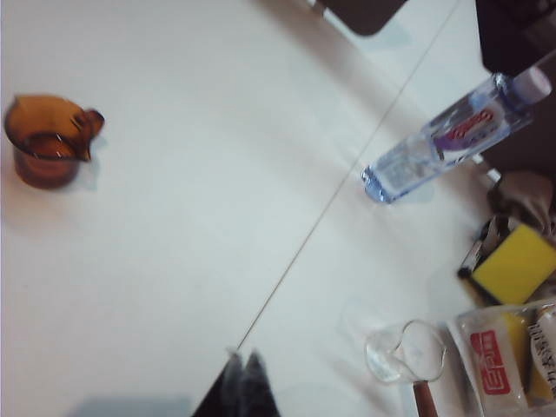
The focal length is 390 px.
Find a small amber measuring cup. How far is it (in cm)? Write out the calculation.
Pixel: (50, 132)
Edge pixels: (30, 184), (62, 98)
Apparent span = sqrt((62 - 30)^2 + (184 - 98)^2) = 92 px
Physical span: about 7.6 cm
Depth = focal length * physical span / apparent span = 390 * 7.6 / 92 = 32.2 cm
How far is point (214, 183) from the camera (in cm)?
42.4
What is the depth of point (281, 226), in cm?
44.3
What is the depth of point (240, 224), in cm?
41.8
